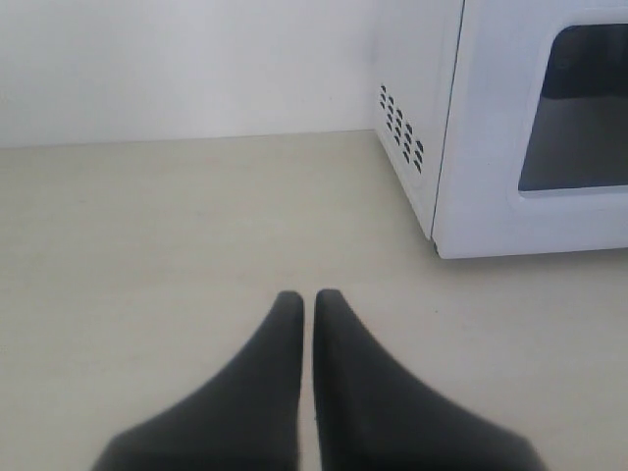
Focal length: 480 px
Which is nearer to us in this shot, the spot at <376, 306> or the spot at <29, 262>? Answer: The spot at <376, 306>.
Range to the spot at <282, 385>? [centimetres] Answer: 7.3 centimeters.
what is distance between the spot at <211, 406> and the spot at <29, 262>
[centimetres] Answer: 31.6 centimeters.
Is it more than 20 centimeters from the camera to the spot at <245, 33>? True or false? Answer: True.
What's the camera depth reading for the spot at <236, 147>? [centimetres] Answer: 47.0 centimeters.
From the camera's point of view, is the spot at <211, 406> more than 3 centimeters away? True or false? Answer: True.
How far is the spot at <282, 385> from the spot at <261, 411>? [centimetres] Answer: 1.0 centimeters.
